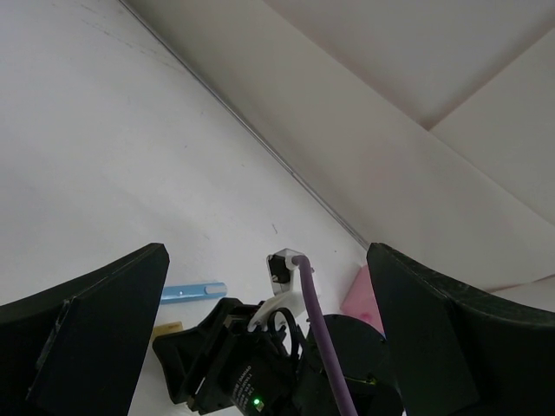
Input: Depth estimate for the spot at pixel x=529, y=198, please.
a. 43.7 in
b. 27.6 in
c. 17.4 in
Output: b
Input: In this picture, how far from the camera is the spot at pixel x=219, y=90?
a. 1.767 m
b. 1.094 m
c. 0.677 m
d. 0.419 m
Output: c
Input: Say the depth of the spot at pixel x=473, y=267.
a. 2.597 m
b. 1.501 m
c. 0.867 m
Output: c
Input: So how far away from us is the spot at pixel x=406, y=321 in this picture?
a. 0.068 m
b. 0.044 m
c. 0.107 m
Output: c
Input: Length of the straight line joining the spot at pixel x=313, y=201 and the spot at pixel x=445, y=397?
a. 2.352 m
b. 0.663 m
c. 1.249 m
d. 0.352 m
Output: b
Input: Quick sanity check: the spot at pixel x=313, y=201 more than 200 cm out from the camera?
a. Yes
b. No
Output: b
